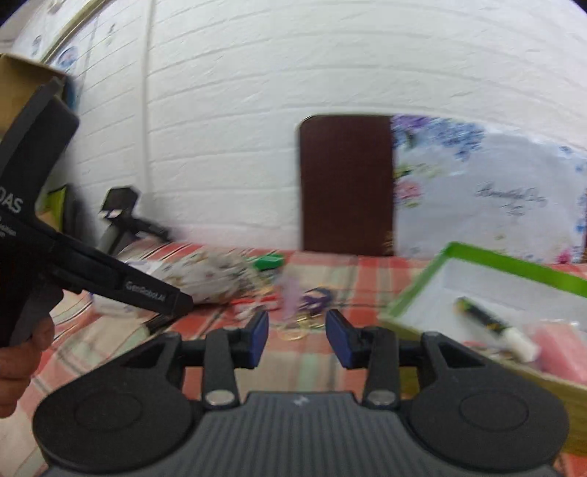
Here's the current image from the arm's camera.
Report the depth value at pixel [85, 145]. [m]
0.573

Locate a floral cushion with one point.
[488, 198]

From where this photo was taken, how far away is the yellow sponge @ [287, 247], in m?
No yellow sponge in view

